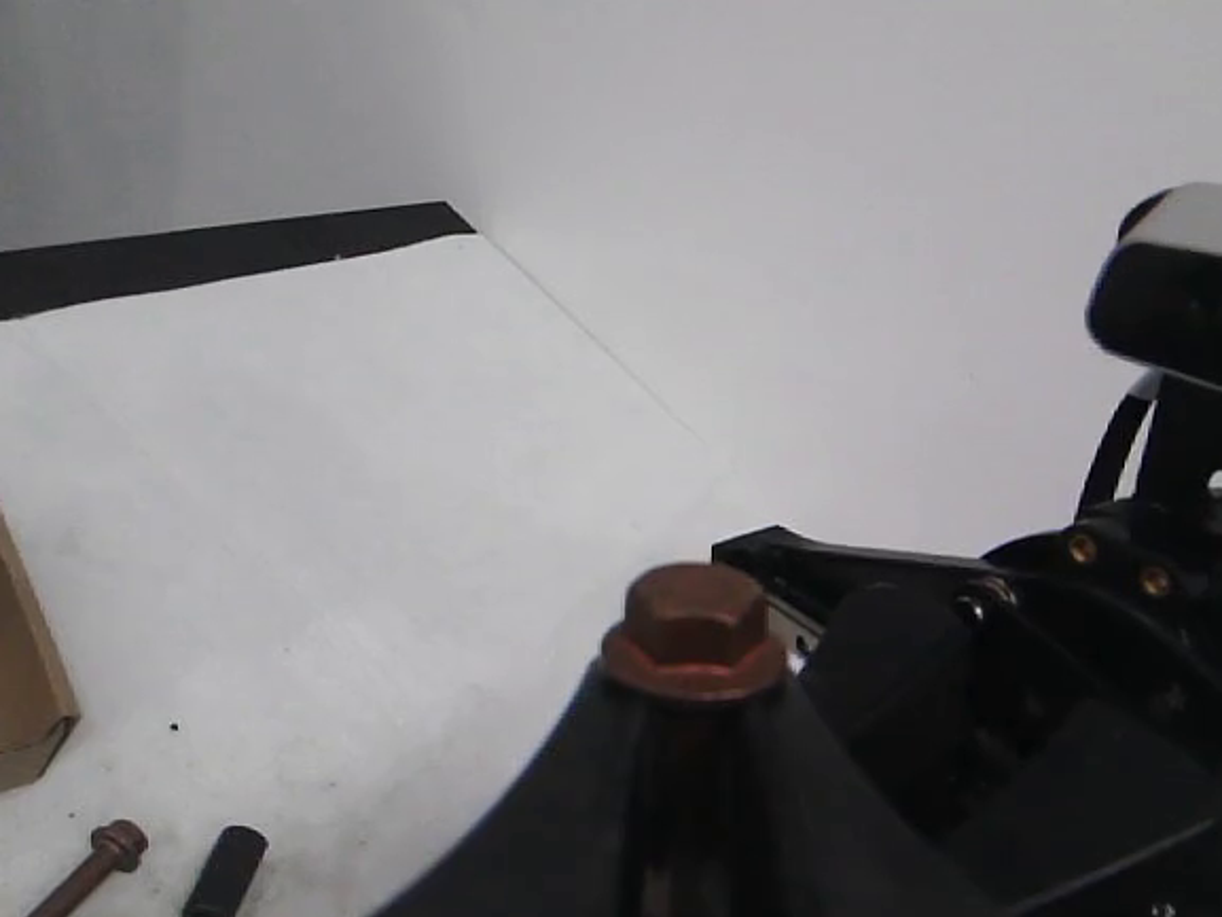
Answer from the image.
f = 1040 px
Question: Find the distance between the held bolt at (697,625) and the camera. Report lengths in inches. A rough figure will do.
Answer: 4 in

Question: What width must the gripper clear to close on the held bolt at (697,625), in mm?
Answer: 17 mm

